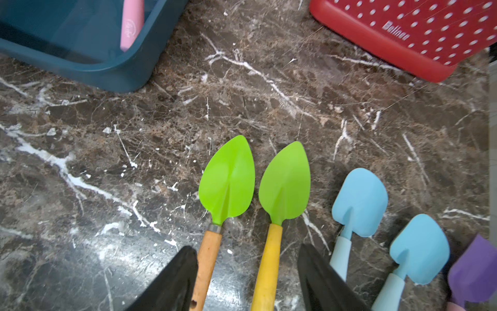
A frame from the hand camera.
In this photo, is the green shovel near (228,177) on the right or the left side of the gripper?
left
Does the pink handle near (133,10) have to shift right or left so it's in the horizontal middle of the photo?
right
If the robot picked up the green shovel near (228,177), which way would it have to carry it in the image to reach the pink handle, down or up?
up
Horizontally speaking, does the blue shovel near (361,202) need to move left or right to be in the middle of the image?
left
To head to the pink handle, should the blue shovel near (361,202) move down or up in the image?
up
